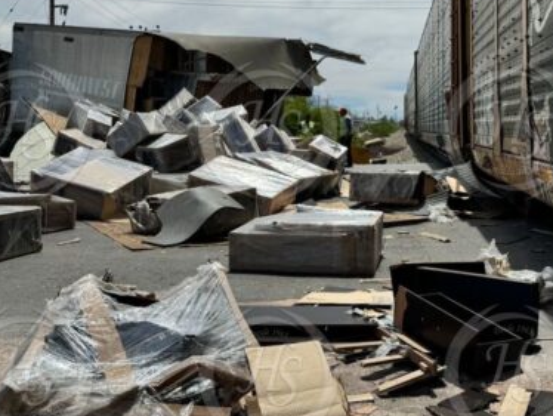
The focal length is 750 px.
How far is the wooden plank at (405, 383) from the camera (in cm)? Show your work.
Edges: (376, 394), (428, 372)
Physical size ≈ 25.8 cm
Size in the image = √((428 - 376)² + (394 - 372)²) = 56 px
Distance = focal length × physical size / size in the image = 750 × 25.8 / 56 = 345.5 cm
